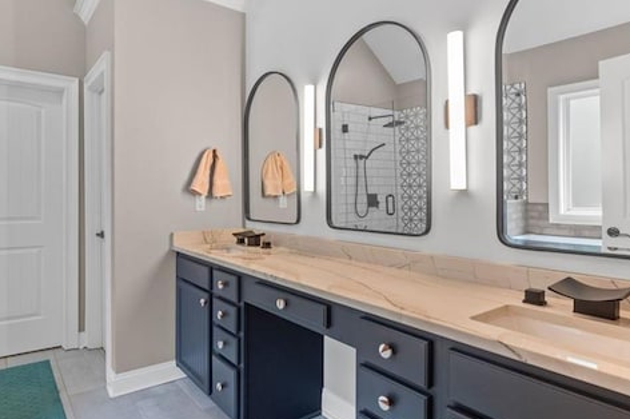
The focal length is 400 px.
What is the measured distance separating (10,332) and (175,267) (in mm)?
1457

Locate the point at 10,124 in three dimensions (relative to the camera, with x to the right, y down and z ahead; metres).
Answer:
(-2.26, -0.63, 2.77)

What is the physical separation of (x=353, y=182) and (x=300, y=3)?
3.78ft

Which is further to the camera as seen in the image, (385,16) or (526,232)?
(385,16)

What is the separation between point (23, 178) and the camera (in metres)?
2.83

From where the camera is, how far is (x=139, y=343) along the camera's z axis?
8.10ft

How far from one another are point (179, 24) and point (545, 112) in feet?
7.29

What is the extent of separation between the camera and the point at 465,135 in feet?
5.43

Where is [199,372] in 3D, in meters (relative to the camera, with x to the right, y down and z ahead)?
(-0.67, 0.94, 2.29)

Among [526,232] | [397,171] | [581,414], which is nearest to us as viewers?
[581,414]

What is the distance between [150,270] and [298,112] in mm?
1361

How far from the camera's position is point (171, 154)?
2574mm

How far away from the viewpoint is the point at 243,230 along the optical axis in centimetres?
291

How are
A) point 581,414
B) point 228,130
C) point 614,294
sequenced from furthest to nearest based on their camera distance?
point 228,130
point 614,294
point 581,414

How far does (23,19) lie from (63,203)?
1380mm

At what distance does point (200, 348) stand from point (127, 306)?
57cm

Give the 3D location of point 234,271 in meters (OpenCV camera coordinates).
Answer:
(-0.41, 0.31, 1.99)

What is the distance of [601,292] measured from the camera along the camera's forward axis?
1270 mm

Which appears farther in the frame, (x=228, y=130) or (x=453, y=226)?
(x=228, y=130)

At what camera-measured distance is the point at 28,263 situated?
9.47 ft

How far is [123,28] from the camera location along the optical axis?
2353 mm

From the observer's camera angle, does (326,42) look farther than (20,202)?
No

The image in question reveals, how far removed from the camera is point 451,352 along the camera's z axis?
1.11m
